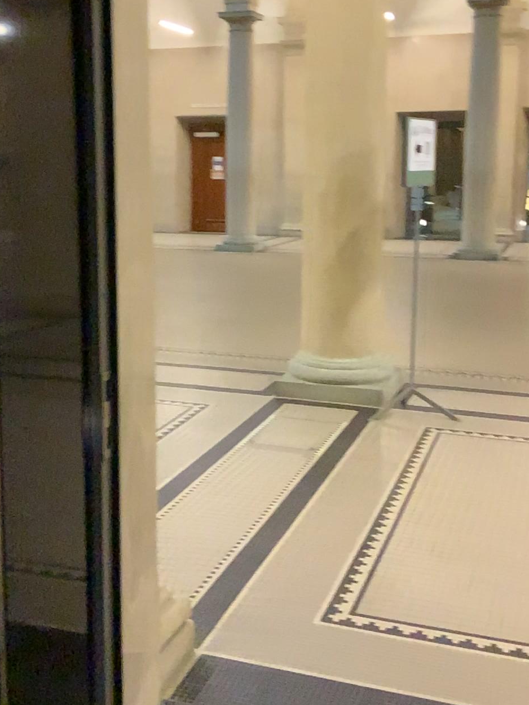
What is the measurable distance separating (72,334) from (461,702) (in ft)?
5.47

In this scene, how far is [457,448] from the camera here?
4917mm

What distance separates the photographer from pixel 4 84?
1.50 m

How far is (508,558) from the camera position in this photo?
359 centimetres

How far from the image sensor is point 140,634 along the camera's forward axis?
7.85 ft

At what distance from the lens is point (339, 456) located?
476 cm

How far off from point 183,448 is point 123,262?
2.80 meters

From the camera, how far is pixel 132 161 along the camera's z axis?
219 cm

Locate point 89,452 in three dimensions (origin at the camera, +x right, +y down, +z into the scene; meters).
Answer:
(-0.36, 0.20, 1.85)

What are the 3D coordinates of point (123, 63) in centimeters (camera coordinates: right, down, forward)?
(-34, -69, 211)

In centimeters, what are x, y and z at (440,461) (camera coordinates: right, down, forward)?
(91, 56, 471)

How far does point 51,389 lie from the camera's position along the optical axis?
5.65 feet

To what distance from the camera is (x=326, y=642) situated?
9.80 ft

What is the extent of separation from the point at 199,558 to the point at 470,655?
3.67 feet

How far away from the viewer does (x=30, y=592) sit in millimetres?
3085
